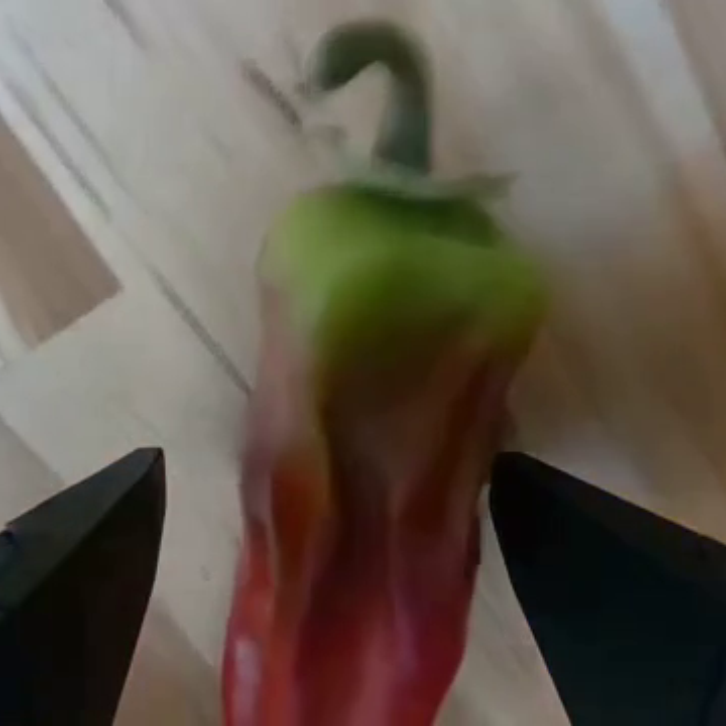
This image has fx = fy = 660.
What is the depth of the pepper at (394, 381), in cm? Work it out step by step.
Actual size: about 3.8 cm
Endpoints: (259, 368), (508, 392)
Size in pixels = sqrt((508 - 259)^2 + (392 - 368)^2) = 250 px
Distance = focal length * actual size / size in pixels = 660 * 3.8 / 250 = 10.0 cm
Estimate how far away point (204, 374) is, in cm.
11.0
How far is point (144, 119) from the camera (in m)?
0.099
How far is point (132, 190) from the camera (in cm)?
10.2
